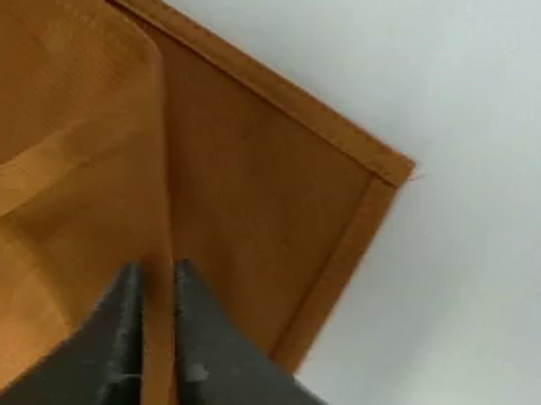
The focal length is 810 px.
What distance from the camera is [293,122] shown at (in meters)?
0.240

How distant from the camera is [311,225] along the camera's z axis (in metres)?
0.241

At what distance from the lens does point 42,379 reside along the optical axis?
9.1 centimetres

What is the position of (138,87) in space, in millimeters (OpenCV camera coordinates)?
(-39, -34, 236)

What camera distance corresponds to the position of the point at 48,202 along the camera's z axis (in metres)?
0.234

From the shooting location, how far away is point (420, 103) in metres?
0.246

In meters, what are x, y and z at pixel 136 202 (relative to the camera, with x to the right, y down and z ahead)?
(-0.040, 0.000, 0.237)

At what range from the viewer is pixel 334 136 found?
0.792ft

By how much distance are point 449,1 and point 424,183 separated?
0.181ft

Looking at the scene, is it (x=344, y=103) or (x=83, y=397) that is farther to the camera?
(x=344, y=103)

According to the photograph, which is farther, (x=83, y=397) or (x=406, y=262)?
(x=406, y=262)

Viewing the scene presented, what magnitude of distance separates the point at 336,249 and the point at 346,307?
18 millimetres

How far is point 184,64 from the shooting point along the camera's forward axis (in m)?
0.237

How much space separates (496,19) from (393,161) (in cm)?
5.3

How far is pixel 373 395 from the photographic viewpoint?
24.6 cm

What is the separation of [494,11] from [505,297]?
0.085m

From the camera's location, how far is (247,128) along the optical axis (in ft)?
0.785

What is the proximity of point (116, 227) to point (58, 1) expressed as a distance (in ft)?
0.230

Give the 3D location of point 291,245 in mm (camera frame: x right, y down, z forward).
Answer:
(5, 13, 241)
